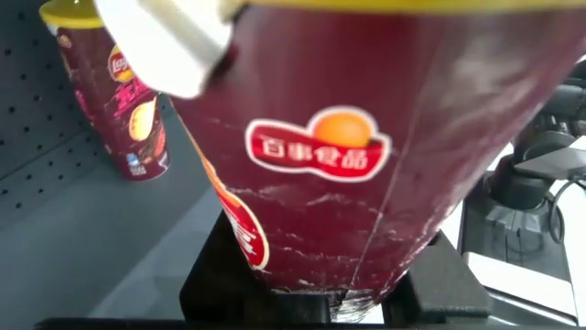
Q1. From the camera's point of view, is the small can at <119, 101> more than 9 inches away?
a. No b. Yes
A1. b

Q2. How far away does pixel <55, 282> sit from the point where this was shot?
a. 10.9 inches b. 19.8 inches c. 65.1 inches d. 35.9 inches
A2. a

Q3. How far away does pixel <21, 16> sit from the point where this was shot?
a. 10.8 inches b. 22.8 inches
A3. a

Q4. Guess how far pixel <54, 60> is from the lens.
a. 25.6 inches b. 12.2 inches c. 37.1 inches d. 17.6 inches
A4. b

